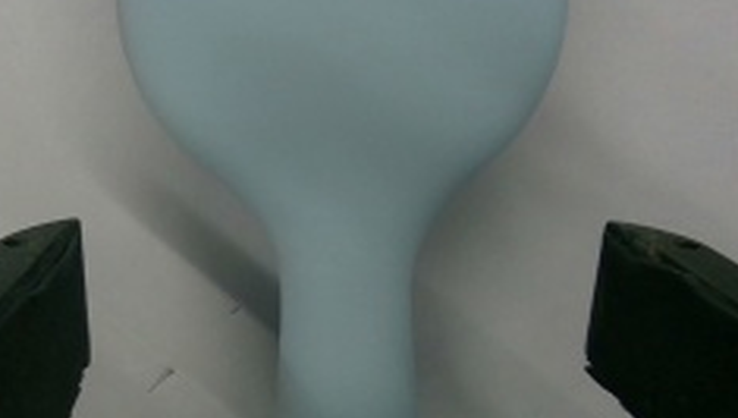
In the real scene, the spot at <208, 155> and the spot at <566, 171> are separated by 0.074 metres, point to point.
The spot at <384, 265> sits 0.103 metres from the camera.
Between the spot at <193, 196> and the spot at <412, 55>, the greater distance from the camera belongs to the spot at <193, 196>.
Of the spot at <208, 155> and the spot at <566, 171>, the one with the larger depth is the spot at <566, 171>.
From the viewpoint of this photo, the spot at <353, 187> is 0.102 metres away.
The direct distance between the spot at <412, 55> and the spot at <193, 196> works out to 0.054 metres.
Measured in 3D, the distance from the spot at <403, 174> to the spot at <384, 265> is 0.014 metres.
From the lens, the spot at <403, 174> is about 0.103 metres away.
